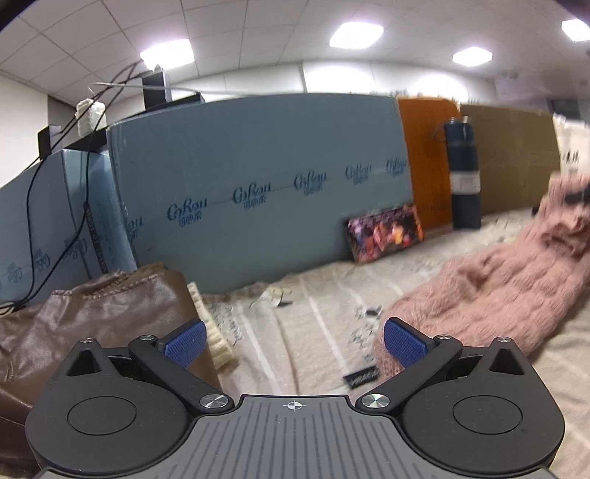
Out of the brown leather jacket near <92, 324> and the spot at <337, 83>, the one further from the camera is the spot at <337, 83>.
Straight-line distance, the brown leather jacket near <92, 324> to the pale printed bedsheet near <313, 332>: 0.21 meters.
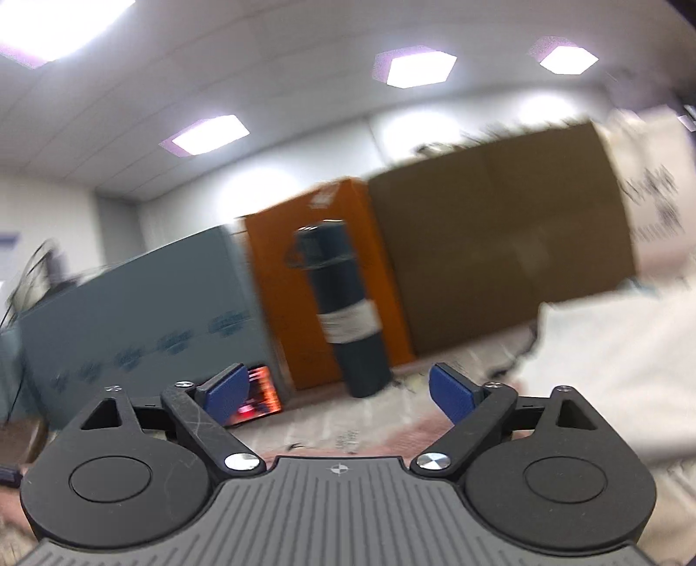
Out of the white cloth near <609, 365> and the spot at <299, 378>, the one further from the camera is the spot at <299, 378>.
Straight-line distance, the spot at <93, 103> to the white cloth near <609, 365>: 2.98 meters.
